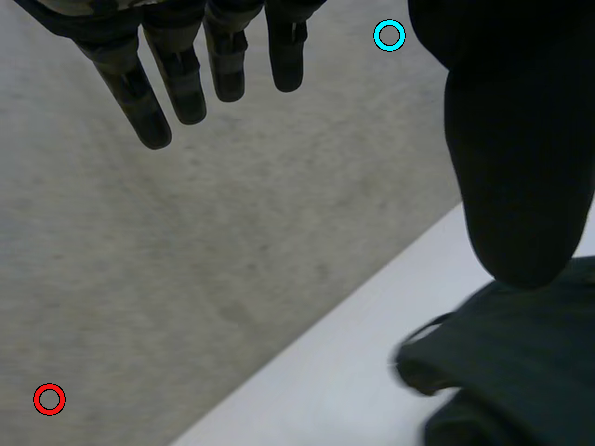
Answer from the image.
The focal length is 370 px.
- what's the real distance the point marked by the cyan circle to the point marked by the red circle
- 96.0 centimetres.
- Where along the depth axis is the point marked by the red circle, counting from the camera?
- 48.5 centimetres.
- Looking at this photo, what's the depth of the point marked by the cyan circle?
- 86.6 centimetres.
